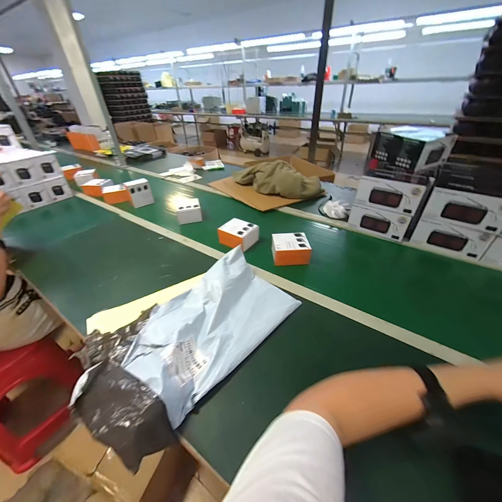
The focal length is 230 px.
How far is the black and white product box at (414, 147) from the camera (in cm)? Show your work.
Edges: (369, 147), (450, 150)
Real span ≈ 32.3 cm
Span in the image = √((450 - 369)² + (150 - 147)²) = 81 px
Depth = focal length × real span / span in the image = 230 × 32.3 / 81 = 91.7 cm
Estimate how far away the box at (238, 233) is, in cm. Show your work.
Edges: (218, 227), (258, 240)
Real span ≈ 15.4 cm
Span in the image = √((258 - 218)² + (240 - 227)²) = 42 px
Depth = focal length × real span / span in the image = 230 × 15.4 / 42 = 84.3 cm
